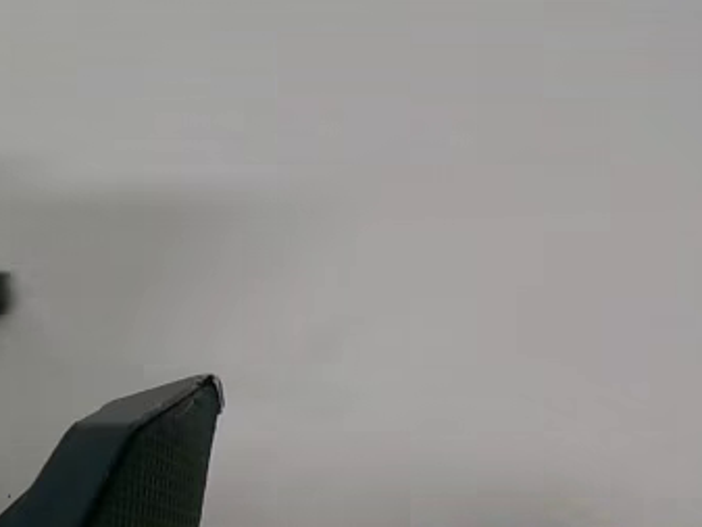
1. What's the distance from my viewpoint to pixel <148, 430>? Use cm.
7.9 centimetres
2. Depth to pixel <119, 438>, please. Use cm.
7.6 centimetres
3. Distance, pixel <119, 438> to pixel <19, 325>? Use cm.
16.5 centimetres
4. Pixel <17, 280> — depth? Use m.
0.240 metres
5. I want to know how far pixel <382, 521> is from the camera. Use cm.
17.4 centimetres
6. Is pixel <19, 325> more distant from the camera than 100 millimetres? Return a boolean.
true
